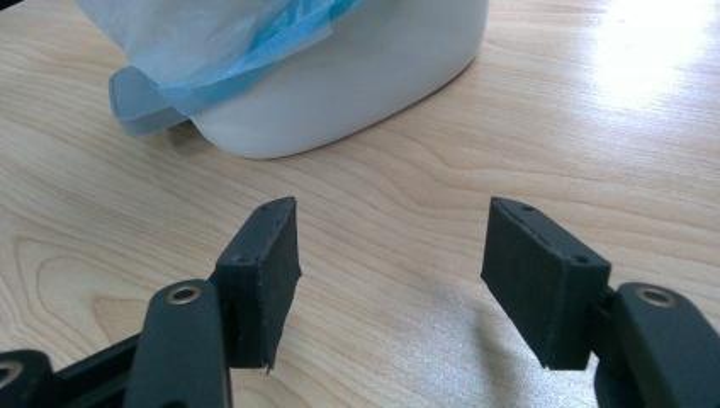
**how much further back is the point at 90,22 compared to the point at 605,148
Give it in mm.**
Looks like 218 mm.

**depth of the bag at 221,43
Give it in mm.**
Close to 126 mm.

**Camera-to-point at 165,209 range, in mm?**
Approximately 176 mm.

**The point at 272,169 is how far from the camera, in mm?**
Estimated at 182 mm.

